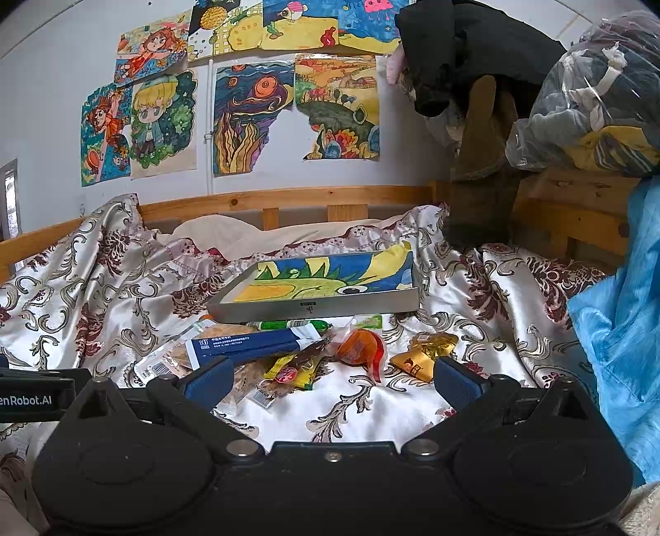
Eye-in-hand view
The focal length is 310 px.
Prompt: Please determine whether point (189, 292) is closer to the camera than point (197, 67). Write 1 for yes and 0 for no.
Response: 1

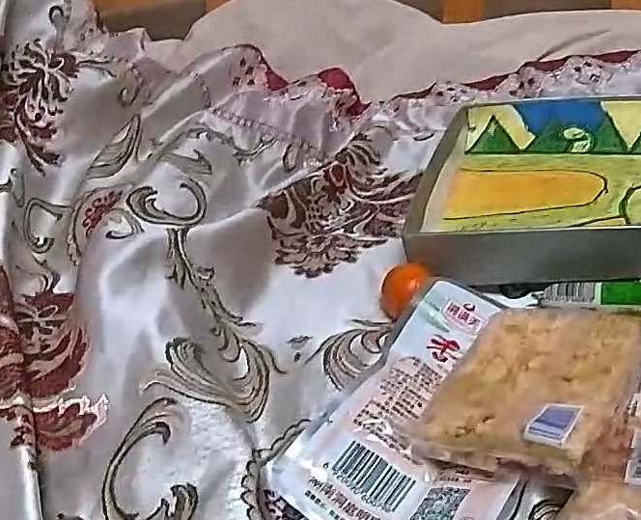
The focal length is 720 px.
Prompt: Please determine whether point (442, 467) is closer to the camera than point (273, 285). Write 1 for yes and 0 for no.
Response: 1

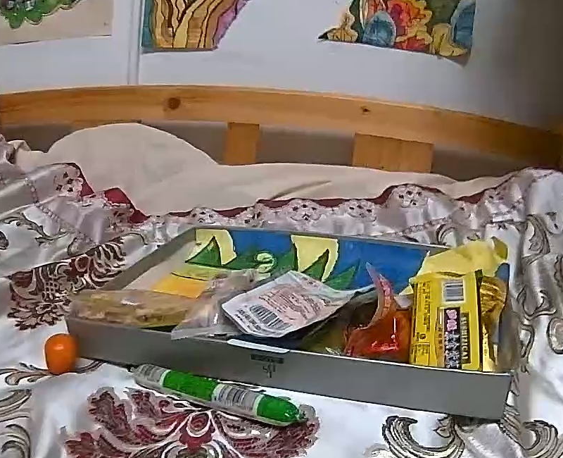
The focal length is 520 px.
Prompt: Please determine whether point (5, 139) is closer to the camera than point (505, 419). Write 1 for yes and 0 for no.
Response: 0

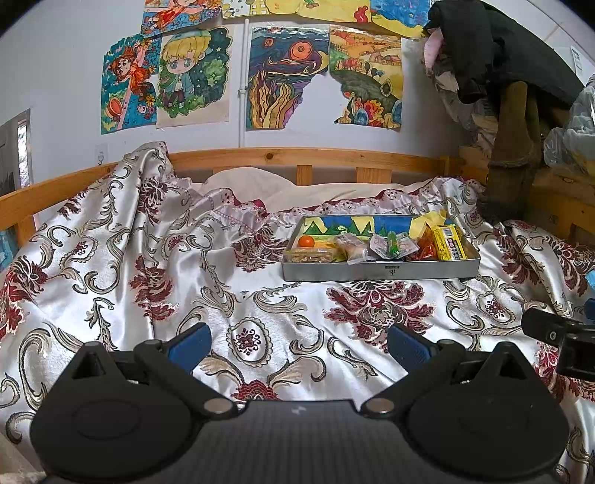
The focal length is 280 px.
Prompt: Please determine whether point (101, 155) is closer to the camera than point (222, 339). Write 1 for yes and 0 for no.
Response: 0

